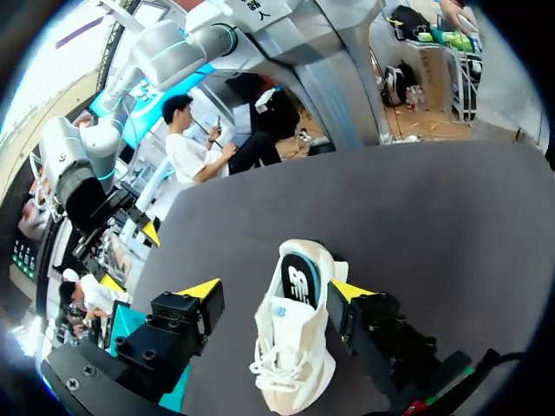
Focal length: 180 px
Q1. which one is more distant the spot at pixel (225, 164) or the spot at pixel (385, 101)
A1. spot at pixel (385, 101)

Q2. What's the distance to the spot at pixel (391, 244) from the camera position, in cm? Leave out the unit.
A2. 25.9

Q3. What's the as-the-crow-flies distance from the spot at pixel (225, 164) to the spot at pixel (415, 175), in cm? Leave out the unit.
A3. 115.8

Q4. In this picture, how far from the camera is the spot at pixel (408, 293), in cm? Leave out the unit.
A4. 20.2

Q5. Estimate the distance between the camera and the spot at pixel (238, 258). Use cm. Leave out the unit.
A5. 43.0

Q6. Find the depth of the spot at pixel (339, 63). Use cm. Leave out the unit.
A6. 42.2

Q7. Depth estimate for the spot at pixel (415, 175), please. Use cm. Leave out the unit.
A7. 28.7

